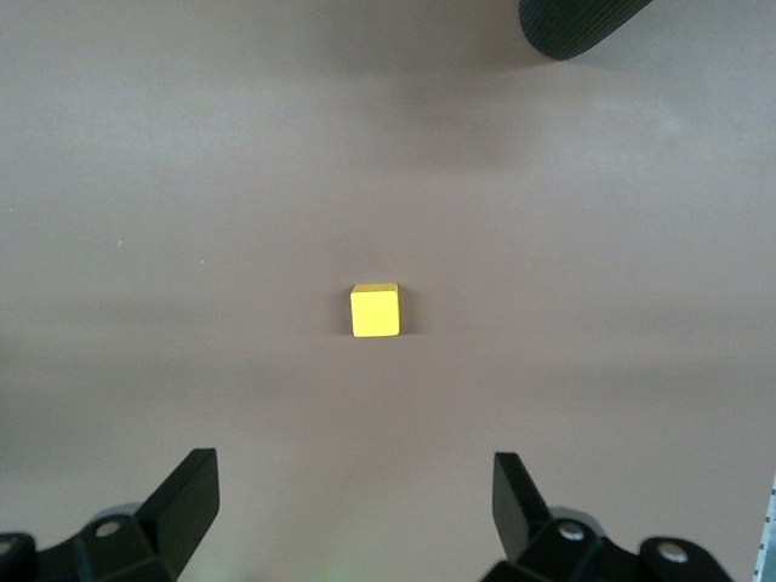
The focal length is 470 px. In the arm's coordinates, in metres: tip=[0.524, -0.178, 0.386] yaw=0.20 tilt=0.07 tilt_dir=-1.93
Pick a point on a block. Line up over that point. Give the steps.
Block: at (375, 312)
Going straight down, the gripper lands at: (390, 291)
Error right in the picture ≈ -0.016 m
Error up in the picture ≈ -0.021 m
Picture right, in the arm's axes = (cos(yaw), sin(yaw)) = (cos(0.20), sin(0.20)) = (0.980, 0.199)
Picture up, in the arm's axes = (-sin(yaw), cos(yaw)) = (-0.199, 0.980)
Move = error right × picture right + error up × picture up = -0.016 × (0.980, 0.199) + (-0.021) × (-0.199, 0.980) = (-0.012, -0.024) m
Target = tip + move = (0.524, -0.178) + (-0.012, -0.024) = (0.512, -0.202) m
Distance to move = √((-0.012)² + (-0.024)²) = 0.027 m
Lined up before the move (within 0.02 m)? 0.027 ≥ 0.02, so no
